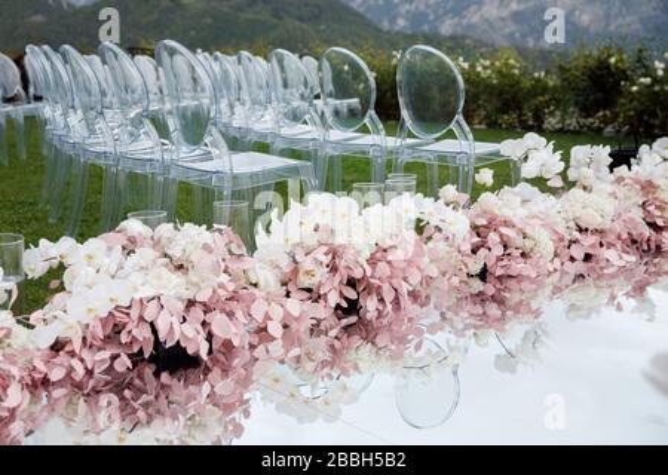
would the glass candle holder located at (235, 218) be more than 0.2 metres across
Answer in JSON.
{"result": false}

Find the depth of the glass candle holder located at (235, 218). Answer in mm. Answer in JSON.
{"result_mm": 3536}

